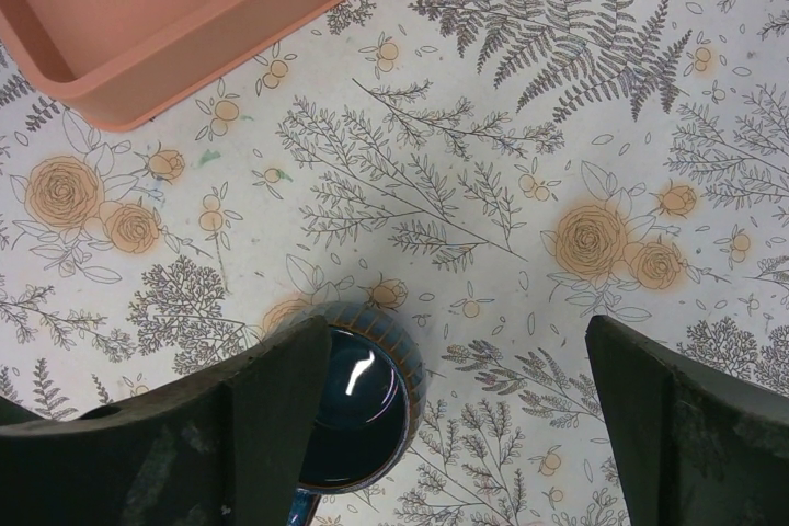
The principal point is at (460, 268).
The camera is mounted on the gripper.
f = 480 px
Please report the offset of the handle from the fingertips as a signed x, y, z triple in centimeters along the camera axes x forward, y left, z up.
(6.0, 6.8, -8.5)
Assuming the axes x forward, y left, z up, what is the location of the mug in centimeters relative to the camera?
(25.8, 4.7, -6.8)
